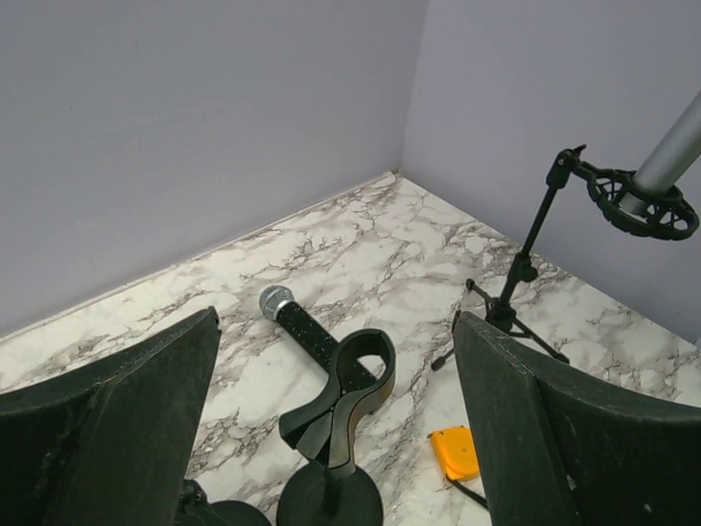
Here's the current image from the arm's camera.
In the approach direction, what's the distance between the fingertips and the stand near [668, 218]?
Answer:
20.3 cm
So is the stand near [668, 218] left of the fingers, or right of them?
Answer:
right
